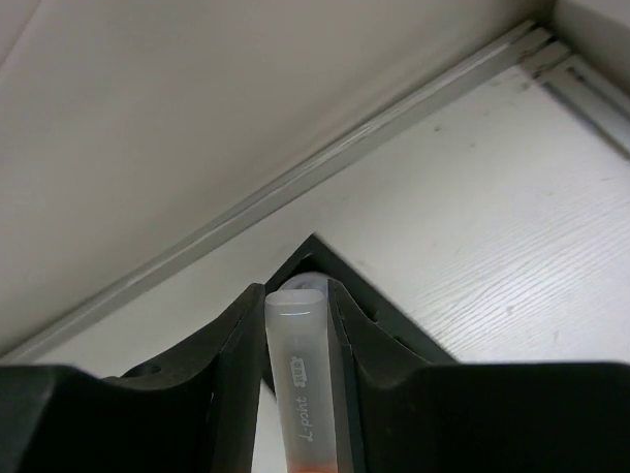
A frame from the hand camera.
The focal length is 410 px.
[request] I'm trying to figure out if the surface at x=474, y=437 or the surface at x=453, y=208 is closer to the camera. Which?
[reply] The surface at x=474, y=437.
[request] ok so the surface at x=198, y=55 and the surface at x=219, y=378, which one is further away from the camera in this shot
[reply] The surface at x=198, y=55.
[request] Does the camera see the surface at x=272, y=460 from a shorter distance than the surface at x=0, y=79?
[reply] No.
